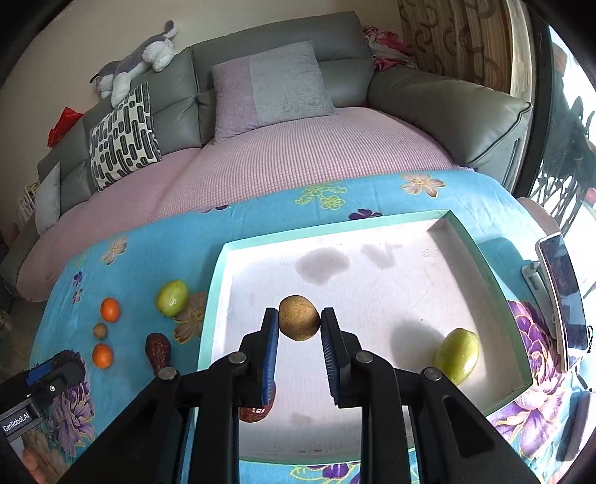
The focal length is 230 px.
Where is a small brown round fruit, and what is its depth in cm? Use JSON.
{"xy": [299, 318], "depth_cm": 11.3}
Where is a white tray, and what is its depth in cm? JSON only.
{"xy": [216, 294], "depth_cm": 23.2}
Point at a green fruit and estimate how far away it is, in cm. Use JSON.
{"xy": [457, 355], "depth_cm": 13.0}
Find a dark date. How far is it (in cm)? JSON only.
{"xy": [257, 413], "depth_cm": 14.4}
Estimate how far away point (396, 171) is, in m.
0.405
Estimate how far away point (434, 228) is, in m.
0.259
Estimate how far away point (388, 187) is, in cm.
33.4
